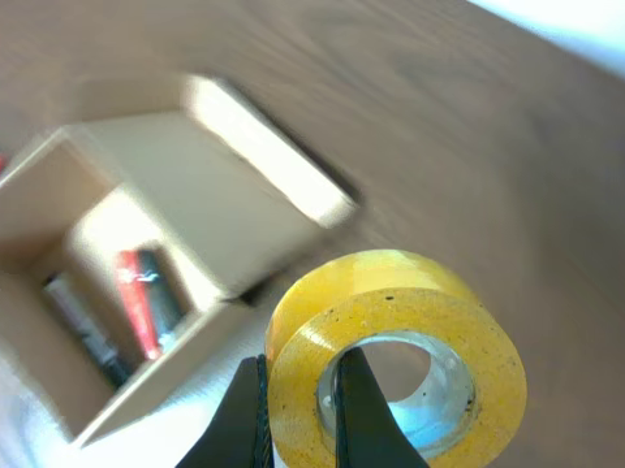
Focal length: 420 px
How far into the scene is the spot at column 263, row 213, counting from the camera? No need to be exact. 14 in
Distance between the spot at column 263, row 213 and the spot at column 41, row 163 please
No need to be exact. 7 in
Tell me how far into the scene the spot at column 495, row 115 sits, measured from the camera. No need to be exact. 16 in
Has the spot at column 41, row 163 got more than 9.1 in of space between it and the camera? yes
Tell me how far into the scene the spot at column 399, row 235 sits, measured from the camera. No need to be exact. 15 in
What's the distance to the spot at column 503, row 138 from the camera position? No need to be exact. 16 in
